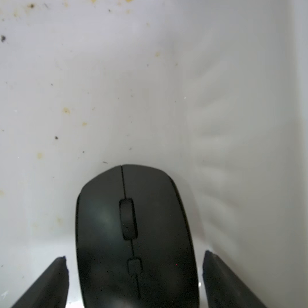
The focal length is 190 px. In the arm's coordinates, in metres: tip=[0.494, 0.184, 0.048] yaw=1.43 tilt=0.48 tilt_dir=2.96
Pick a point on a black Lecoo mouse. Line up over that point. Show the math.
Black Lecoo mouse: at (134, 226)
Where the gripper would land: (135, 266)
Gap right in the picture ≈ -0.001 m
Gap up in the picture ≈ 0.018 m
Picture right, in the arm's axes = (cos(yaw), sin(yaw)) = (cos(1.43), sin(1.43)) = (0.140, 0.990)
Picture up, in the arm's axes = (-sin(yaw), cos(yaw)) = (-0.990, 0.140)
Move = gap right × picture right + gap up × picture up = -0.001 × (0.140, 0.990) + 0.018 × (-0.990, 0.140) = (-0.018, 0.002) m
New position = tip + move = (0.494, 0.184) + (-0.018, 0.002) = (0.476, 0.186) m
Distance to move = √((-0.018)² + 0.002²) = 0.018 m
Lined up before the move (within 0.02 m)? 0.018 < 0.02, so yes
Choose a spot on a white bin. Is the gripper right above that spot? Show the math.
White bin: at (10, 106)
Where the gripper would land: (135, 266)
Gap right in the picture ≈ -0.073 m
Gap up in the picture ≈ 0.076 m
Picture right, in the arm's axes = (cos(yaw), sin(yaw)) = (cos(1.43), sin(1.43)) = (0.140, 0.990)
Picture up, in the arm's axes = (-sin(yaw), cos(yaw)) = (-0.990, 0.140)
Move = gap right × picture right + gap up × picture up = -0.073 × (0.140, 0.990) + 0.076 × (-0.990, 0.140) = (-0.085, -0.062) m
New position = tip + move = (0.494, 0.184) + (-0.085, -0.062) = (0.409, 0.122) m
Distance to move = √((-0.085)² + (-0.062)²) = 0.105 m
Lined up (within 0.02 m)? 0.105 ≥ 0.02, so no
